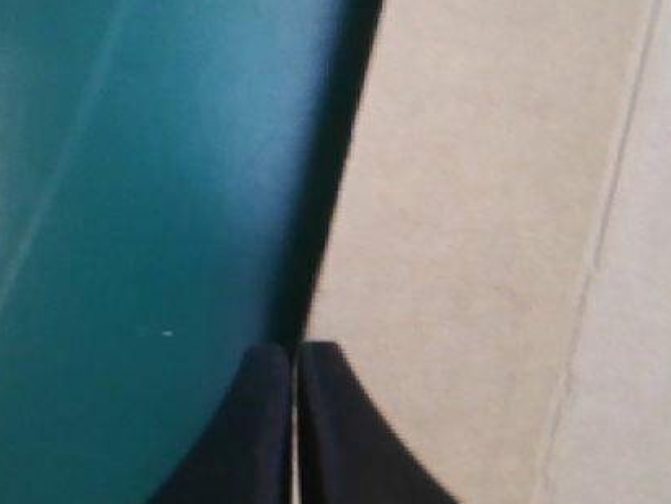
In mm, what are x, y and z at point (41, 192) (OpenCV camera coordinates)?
(-84, -17, 227)

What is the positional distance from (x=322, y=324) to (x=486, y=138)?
7.0 cm

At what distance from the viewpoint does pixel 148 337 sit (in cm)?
23.7

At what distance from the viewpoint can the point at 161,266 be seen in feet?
0.77

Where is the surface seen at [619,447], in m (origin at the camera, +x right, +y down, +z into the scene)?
(0.088, 0.060, 0.265)

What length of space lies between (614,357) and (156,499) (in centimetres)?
20.9

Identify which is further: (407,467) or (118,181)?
(118,181)

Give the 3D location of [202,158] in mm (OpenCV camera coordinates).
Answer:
(-39, -27, 233)

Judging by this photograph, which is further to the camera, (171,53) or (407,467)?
(171,53)

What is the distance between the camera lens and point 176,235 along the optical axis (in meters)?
0.23

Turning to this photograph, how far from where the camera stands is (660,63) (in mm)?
251

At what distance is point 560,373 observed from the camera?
25.7 cm

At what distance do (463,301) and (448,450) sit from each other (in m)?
0.04

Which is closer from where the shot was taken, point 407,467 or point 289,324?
point 407,467

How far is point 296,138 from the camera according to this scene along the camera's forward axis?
237 millimetres

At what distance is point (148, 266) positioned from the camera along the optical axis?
235mm

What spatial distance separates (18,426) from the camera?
23.5 cm

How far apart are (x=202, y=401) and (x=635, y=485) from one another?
0.451 ft

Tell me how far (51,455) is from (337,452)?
0.17 m

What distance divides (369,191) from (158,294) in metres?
0.07

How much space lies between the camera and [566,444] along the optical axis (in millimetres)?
262
